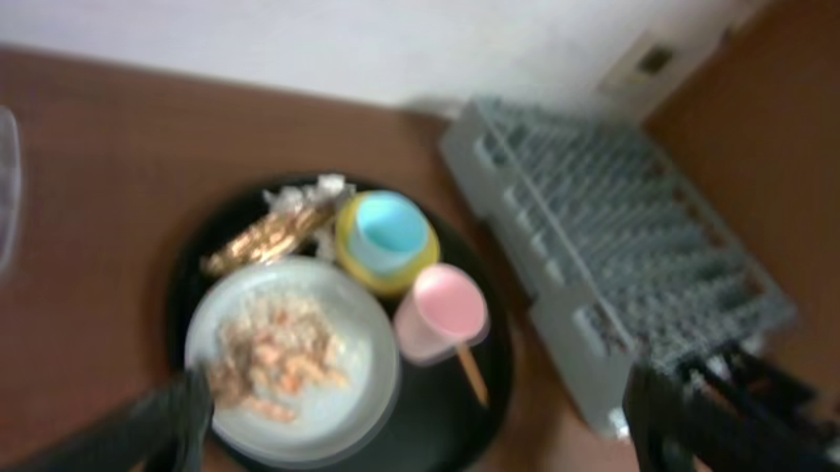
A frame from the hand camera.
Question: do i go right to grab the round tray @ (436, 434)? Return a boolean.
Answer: True

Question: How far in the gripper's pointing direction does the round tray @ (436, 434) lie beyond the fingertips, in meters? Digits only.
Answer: 0.216

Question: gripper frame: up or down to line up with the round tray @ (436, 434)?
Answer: down

